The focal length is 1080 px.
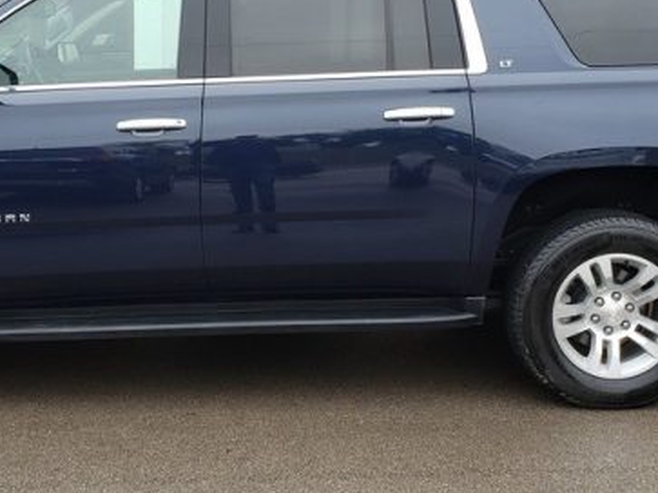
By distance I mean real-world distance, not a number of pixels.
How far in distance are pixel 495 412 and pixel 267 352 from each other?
4.13 feet

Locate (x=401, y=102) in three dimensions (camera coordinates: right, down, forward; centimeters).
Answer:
(29, -59, 438)

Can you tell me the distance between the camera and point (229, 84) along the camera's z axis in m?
4.36

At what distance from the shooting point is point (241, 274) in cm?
444

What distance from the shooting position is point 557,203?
15.6 ft

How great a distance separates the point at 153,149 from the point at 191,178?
0.19 metres

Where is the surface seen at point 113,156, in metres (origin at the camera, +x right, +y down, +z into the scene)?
(-0.87, -0.36, 4.25)

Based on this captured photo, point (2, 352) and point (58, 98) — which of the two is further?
point (2, 352)

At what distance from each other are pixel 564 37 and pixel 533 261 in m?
0.95

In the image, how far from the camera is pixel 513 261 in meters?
4.79

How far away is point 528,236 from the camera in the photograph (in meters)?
4.83

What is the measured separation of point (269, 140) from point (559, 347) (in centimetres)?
150

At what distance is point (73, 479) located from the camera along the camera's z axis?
12.8ft

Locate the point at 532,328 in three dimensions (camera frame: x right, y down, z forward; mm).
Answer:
(838, 336, 4599)

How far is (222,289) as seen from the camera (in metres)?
4.47

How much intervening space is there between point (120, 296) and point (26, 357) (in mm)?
1082

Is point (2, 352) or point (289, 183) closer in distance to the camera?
point (289, 183)

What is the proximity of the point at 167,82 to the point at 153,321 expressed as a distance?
3.28 ft

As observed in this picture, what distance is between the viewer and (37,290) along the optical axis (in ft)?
14.4

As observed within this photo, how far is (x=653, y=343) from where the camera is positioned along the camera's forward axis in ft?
15.4

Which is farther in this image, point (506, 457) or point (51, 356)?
point (51, 356)
